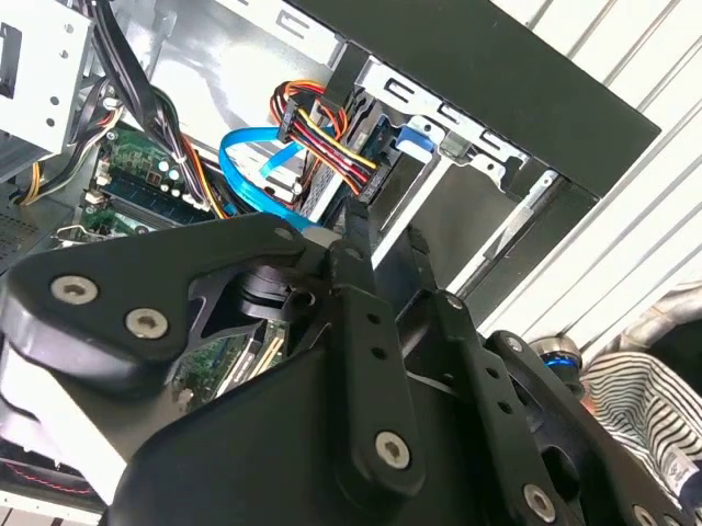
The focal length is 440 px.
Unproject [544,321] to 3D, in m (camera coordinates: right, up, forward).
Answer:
(0.211, -0.066, 0.468)

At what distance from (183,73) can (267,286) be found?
28.4cm

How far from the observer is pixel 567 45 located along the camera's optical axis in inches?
12.76

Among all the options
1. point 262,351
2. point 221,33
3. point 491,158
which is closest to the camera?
point 491,158

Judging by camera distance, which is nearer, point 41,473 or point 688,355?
point 41,473

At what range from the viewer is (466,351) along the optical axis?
3.79 inches

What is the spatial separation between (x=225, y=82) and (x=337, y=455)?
32.4 cm

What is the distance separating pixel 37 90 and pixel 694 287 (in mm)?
862

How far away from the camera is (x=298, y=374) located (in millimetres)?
78

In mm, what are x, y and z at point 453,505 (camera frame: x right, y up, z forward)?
(16, -38, 67)

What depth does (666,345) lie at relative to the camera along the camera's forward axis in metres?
0.733

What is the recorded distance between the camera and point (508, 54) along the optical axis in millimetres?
161

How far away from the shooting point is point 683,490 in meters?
0.617

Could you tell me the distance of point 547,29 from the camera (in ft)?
1.043

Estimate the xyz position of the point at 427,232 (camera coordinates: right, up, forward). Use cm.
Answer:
(6.1, 2.2, 33.7)

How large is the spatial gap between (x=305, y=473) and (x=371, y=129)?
0.552ft

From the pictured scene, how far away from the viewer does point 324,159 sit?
20.5cm

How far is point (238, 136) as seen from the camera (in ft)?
0.699

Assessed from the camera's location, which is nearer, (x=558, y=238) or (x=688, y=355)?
(x=558, y=238)

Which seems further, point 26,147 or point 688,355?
point 688,355

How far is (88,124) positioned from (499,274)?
0.840ft

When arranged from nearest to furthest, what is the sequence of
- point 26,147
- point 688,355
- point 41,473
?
point 26,147 → point 41,473 → point 688,355

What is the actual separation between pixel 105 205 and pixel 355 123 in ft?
0.743
